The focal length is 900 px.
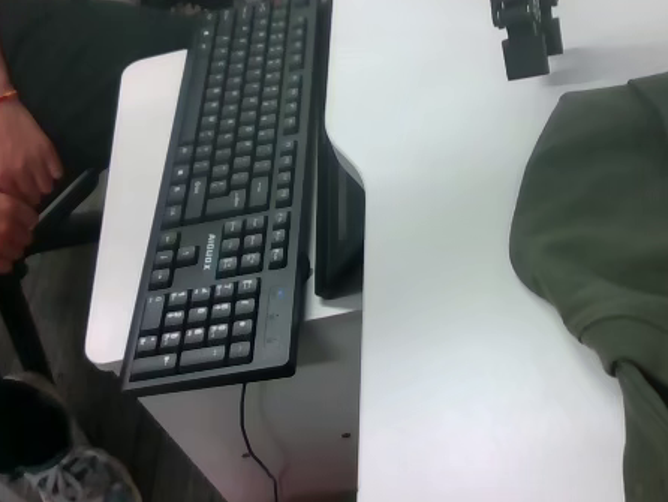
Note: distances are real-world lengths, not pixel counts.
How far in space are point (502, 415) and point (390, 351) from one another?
0.060 meters

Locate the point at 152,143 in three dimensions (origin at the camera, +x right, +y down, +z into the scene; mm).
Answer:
(-166, -99, 845)

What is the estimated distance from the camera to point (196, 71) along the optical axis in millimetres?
878

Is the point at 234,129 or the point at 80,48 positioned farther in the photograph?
the point at 80,48

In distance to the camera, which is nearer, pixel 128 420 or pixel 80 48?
pixel 80 48

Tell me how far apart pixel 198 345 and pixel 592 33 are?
345mm

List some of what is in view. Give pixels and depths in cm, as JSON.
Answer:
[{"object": "black keyboard", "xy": [220, 194], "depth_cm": 75.0}]

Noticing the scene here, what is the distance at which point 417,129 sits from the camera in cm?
47.7

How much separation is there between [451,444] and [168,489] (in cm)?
91.9

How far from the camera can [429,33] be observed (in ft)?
1.714

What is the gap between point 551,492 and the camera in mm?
336

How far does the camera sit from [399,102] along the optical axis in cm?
49.4

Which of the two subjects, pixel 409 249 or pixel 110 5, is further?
pixel 110 5

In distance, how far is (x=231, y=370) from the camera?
635mm

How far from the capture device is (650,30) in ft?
1.551

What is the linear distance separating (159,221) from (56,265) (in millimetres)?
861

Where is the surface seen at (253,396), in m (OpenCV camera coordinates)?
(-0.064, 0.117, 0.739)

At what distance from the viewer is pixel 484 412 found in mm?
364
